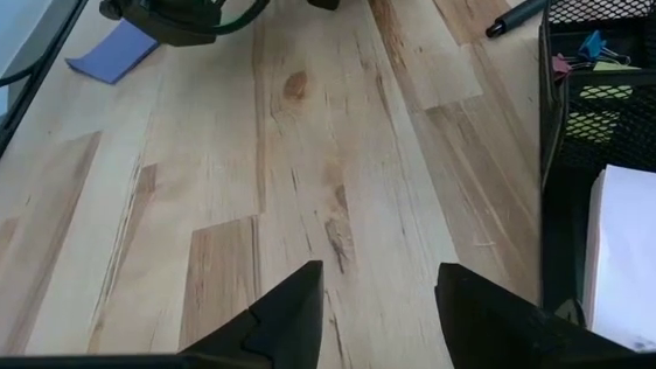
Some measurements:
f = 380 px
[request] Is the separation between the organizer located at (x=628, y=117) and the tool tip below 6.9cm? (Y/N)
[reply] N
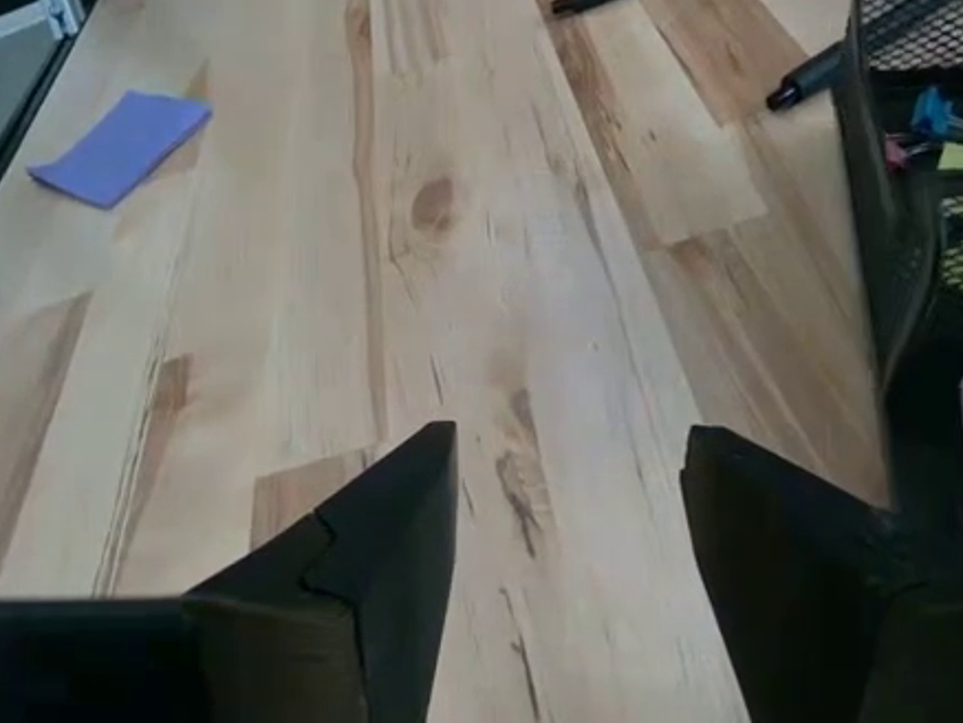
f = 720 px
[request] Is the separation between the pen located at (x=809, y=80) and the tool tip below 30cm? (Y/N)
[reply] Y
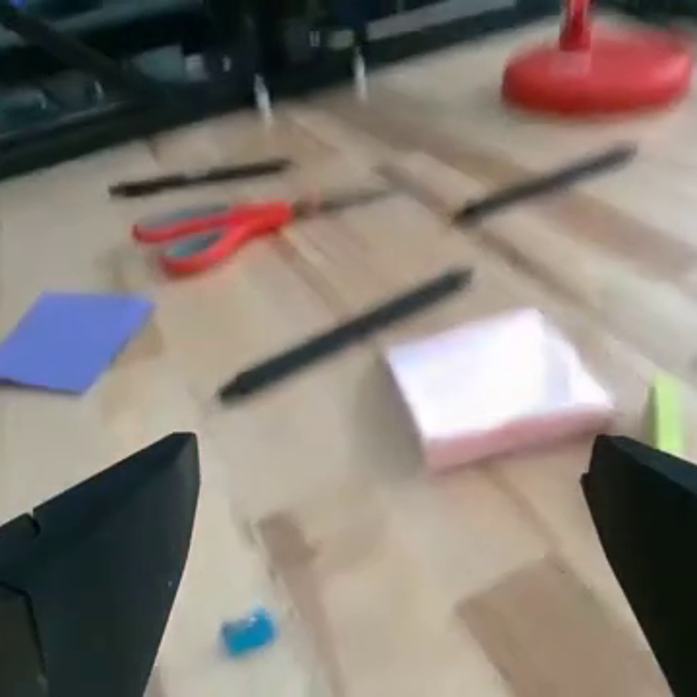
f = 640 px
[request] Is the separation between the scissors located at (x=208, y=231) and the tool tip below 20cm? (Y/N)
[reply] N
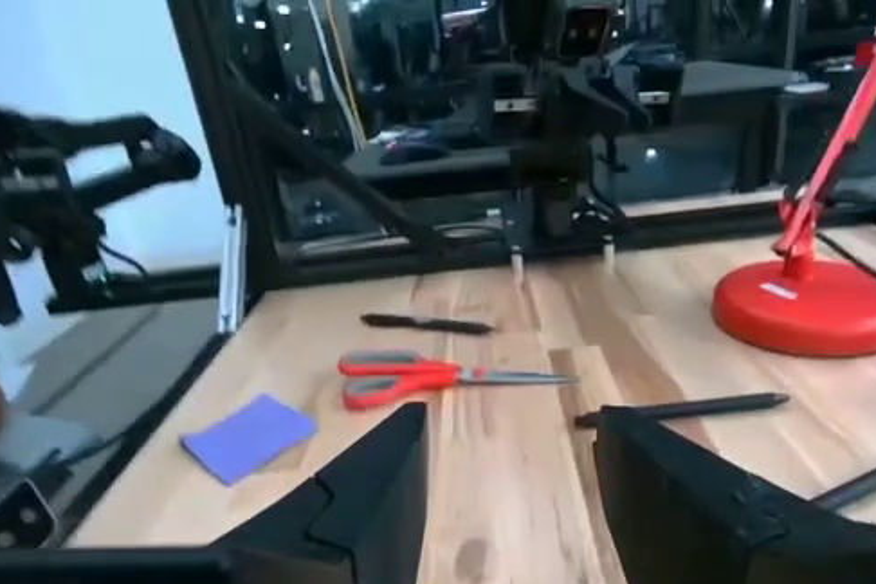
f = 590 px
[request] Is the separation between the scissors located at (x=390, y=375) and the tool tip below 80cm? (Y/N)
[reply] Y
